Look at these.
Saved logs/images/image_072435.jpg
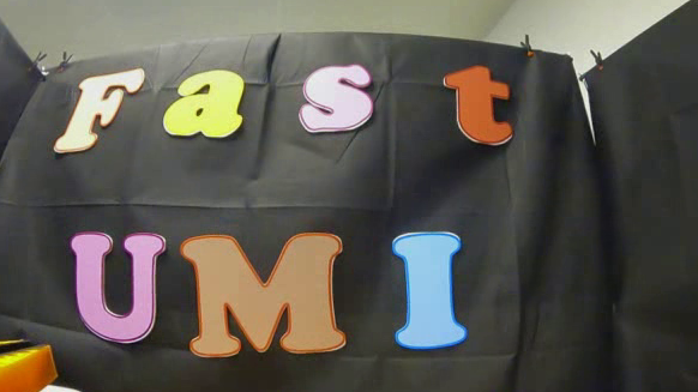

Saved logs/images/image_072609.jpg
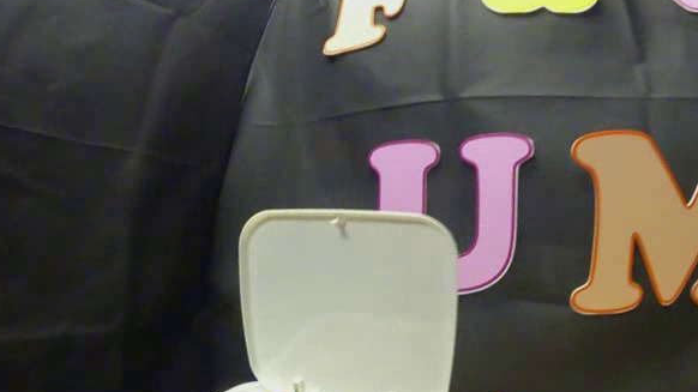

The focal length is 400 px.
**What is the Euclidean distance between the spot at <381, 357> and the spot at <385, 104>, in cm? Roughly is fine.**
About 66 cm.

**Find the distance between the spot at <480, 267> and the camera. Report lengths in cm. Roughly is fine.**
About 67 cm.

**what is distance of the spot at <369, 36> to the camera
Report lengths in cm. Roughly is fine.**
About 91 cm.

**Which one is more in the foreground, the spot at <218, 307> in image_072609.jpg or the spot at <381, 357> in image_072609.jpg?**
The spot at <381, 357> in image_072609.jpg.

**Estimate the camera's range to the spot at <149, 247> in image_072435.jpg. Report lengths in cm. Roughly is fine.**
About 91 cm.

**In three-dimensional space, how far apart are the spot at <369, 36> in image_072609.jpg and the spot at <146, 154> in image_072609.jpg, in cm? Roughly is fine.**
About 62 cm.

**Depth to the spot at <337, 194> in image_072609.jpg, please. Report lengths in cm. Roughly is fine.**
About 86 cm.

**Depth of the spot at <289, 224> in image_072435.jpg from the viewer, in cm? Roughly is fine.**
About 91 cm.

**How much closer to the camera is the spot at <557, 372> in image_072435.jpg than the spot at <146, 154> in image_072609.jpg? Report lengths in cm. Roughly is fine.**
13 cm.

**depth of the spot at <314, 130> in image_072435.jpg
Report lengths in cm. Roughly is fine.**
About 102 cm.

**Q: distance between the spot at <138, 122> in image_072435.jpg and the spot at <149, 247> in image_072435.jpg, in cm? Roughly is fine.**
About 46 cm.

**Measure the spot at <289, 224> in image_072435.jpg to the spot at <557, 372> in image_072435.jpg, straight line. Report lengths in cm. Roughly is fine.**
About 75 cm.

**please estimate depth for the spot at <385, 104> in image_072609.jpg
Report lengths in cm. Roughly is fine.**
About 84 cm.

